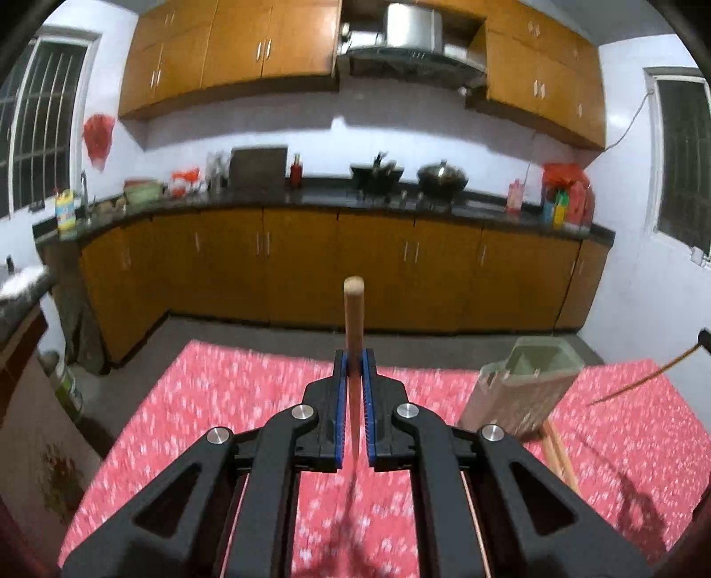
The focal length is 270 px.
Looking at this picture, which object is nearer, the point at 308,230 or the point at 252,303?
the point at 308,230

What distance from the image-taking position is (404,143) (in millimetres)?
1650

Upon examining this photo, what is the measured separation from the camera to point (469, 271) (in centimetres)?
142.9

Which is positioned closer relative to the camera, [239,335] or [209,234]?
[209,234]

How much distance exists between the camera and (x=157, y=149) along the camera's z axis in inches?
62.50

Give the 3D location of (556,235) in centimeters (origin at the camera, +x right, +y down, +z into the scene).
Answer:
(122.6, -32.3, 132.2)

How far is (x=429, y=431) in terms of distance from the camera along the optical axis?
0.208 ft

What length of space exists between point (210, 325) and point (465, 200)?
6.259ft

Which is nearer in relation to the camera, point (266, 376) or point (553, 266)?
point (266, 376)

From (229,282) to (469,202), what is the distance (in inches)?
64.67

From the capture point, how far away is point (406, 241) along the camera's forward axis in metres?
1.36

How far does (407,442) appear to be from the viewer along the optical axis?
6.4 centimetres

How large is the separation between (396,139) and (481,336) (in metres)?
1.43

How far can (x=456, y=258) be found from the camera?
4.577ft

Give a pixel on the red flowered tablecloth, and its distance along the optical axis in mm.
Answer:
[200, 400], 338 mm

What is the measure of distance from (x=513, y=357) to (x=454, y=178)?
4.505 ft

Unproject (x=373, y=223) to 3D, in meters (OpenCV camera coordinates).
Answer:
(0.089, -0.318, 1.320)

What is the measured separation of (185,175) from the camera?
1.60m
